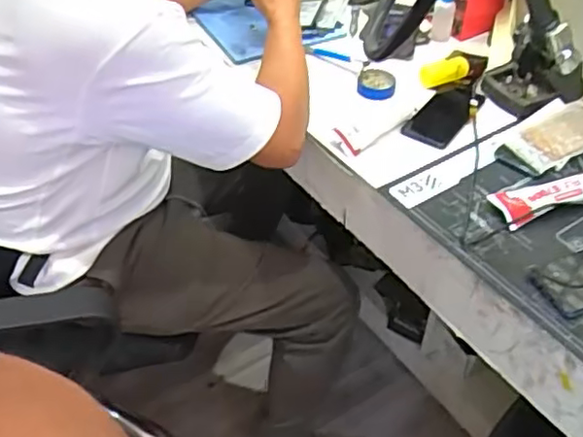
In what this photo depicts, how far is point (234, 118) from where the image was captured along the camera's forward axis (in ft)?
2.72

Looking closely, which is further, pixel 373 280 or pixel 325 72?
pixel 373 280

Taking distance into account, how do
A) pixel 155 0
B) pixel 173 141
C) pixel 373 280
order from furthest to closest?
pixel 373 280, pixel 173 141, pixel 155 0

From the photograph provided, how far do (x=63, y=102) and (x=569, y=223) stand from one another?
640 mm

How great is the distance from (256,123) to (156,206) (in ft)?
0.91

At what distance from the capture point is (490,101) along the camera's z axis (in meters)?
0.98

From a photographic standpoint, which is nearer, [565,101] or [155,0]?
[155,0]

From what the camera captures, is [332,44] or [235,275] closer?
[235,275]

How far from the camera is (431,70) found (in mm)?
1019

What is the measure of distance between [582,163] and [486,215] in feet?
0.62

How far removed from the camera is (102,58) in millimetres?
749

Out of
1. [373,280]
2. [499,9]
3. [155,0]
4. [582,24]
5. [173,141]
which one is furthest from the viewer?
[373,280]

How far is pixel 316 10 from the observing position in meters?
1.18

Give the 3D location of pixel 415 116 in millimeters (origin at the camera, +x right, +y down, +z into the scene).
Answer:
(185, -153, 972)

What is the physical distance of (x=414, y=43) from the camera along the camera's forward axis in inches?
44.34

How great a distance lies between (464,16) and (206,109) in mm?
535

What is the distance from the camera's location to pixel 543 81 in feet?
3.29

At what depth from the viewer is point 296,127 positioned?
913mm

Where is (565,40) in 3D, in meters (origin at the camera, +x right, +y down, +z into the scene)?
(0.384, -0.250, 0.915)

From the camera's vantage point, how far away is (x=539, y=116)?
0.95m

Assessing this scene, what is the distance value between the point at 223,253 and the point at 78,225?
0.726 feet

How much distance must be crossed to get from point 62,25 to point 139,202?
319 millimetres

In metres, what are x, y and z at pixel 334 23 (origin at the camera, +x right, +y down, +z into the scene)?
(0.079, -0.355, 1.189)
